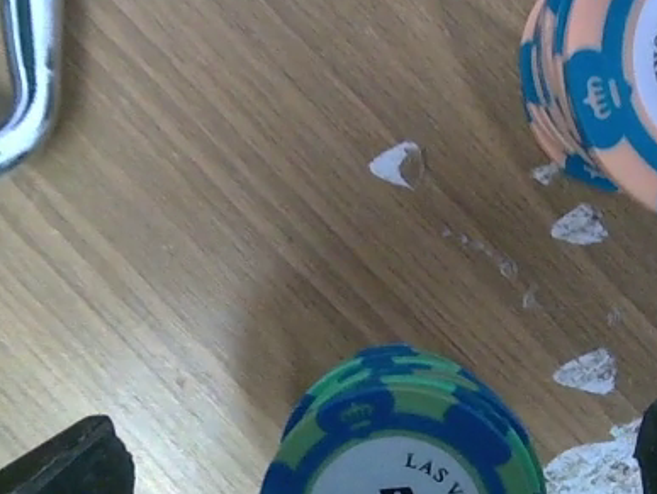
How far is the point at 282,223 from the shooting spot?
125 mm

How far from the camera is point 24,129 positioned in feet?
0.39

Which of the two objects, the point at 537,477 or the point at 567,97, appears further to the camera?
the point at 537,477

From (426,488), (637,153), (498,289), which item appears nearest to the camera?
(637,153)

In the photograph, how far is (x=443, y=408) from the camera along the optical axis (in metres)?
0.09

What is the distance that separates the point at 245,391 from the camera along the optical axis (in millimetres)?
128

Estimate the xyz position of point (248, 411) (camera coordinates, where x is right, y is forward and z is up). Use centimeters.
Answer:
(-1.5, 12.8, -3.1)

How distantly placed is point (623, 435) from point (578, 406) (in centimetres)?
1.0

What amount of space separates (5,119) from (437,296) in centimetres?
8.2

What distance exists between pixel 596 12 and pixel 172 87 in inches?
3.22

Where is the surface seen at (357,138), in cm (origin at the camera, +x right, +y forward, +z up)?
(0.5, 12.3, 2.0)

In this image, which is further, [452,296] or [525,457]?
[452,296]

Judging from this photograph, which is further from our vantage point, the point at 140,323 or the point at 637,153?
the point at 140,323

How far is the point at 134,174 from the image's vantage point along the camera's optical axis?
5.05 inches

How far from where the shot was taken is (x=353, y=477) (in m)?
0.10

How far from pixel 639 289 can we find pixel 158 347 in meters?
0.09

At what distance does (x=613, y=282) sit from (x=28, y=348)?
0.366 ft

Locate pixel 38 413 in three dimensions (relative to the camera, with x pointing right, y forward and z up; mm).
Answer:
(-56, 133, -32)

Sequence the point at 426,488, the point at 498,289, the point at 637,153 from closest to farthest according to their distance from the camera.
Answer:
the point at 637,153
the point at 426,488
the point at 498,289

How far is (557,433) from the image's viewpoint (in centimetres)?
12.2

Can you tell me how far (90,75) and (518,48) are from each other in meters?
0.08

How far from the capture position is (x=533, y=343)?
0.398 ft

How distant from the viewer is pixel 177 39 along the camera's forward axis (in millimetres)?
126
